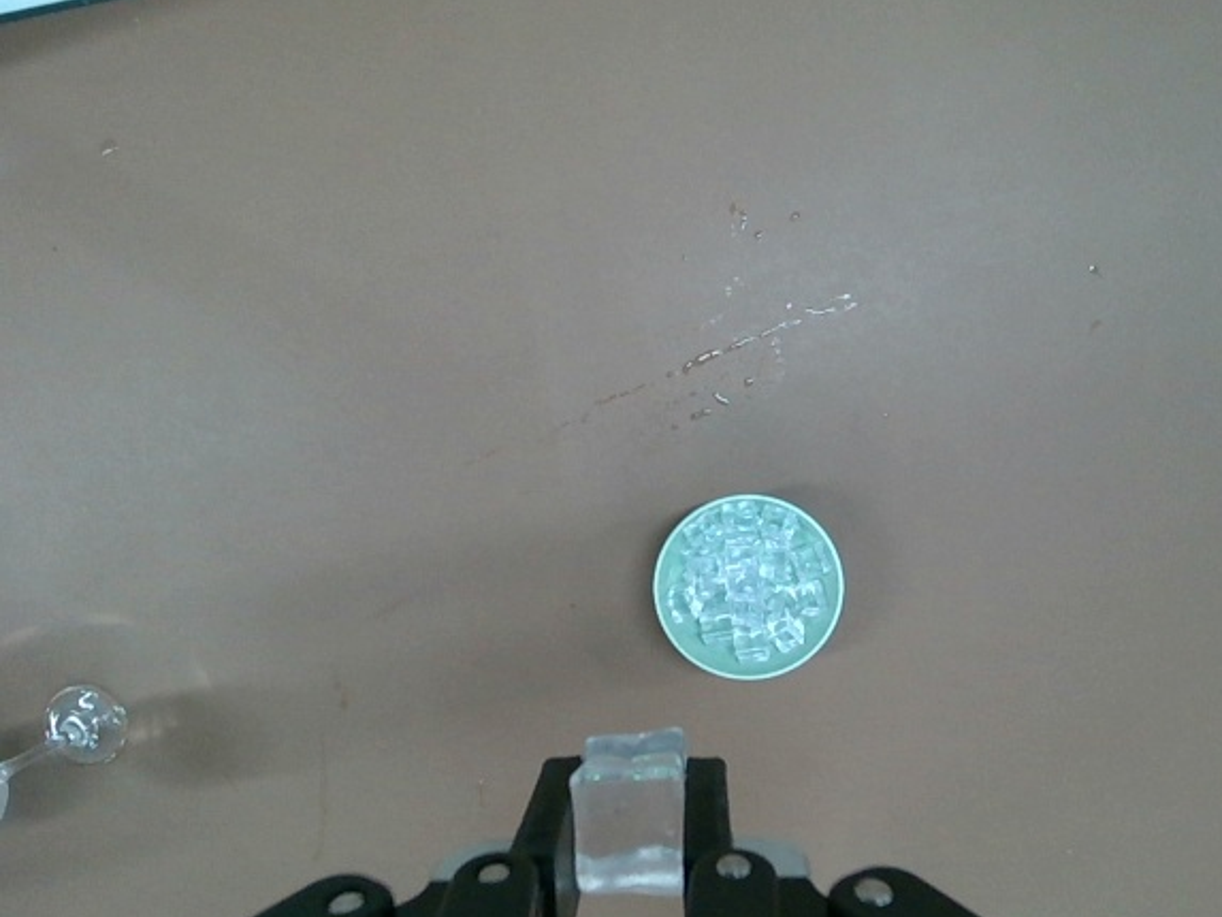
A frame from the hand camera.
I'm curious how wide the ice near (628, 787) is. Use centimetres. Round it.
roughly 2 cm
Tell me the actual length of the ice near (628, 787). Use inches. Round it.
Roughly 1 in.
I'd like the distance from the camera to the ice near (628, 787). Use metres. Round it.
About 0.14 m.
